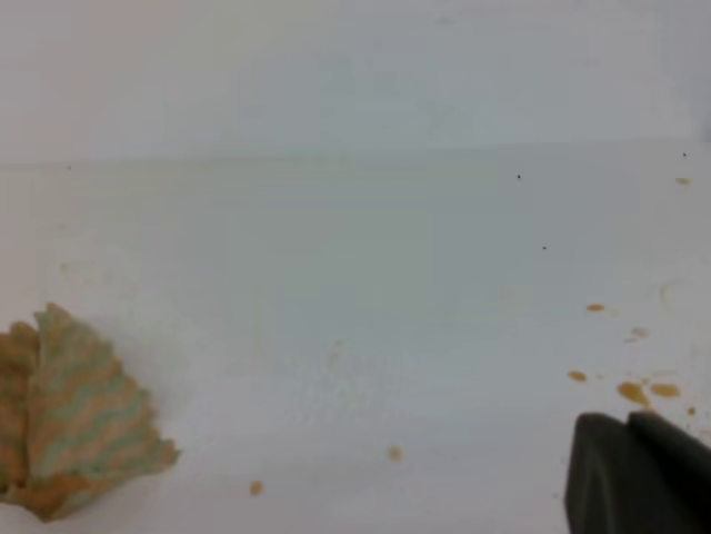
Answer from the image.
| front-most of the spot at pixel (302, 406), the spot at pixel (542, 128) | the spot at pixel (302, 406) |
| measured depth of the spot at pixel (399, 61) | 60 cm |
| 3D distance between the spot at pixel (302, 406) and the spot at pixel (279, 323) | 7 cm |
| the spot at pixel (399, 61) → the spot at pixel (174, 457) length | 42 cm |
